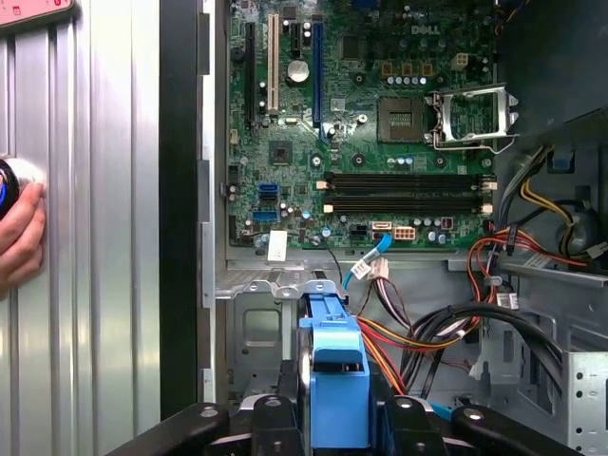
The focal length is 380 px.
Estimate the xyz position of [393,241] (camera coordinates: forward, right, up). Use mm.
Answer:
(347, 83, -8)

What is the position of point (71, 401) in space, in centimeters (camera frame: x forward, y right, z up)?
(36.1, -22.6, -16.3)

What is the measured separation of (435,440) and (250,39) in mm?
344

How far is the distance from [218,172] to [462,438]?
0.27 meters

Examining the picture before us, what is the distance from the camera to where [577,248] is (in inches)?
13.85

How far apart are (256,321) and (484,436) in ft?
0.92

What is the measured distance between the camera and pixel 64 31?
0.36m

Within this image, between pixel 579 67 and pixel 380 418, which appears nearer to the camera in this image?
pixel 380 418

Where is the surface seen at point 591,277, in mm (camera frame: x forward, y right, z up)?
(223, 173, -27)

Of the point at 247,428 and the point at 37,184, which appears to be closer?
the point at 247,428

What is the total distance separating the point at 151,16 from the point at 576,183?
44.0cm

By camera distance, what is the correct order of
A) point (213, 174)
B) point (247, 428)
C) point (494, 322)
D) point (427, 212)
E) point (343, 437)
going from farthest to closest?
point (427, 212) > point (494, 322) > point (213, 174) > point (343, 437) > point (247, 428)

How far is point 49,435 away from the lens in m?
0.36

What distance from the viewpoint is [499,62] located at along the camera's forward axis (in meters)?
0.34

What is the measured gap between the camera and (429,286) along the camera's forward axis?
0.36 metres

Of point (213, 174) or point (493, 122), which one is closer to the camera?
point (213, 174)

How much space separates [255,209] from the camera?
344mm

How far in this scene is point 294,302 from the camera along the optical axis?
21.2 cm

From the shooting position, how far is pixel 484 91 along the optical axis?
329 mm

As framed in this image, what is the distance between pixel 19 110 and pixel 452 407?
1.669ft

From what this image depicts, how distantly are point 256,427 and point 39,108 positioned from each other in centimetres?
39.9

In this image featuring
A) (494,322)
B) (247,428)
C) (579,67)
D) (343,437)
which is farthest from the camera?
(494,322)

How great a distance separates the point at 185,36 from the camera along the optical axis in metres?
0.19
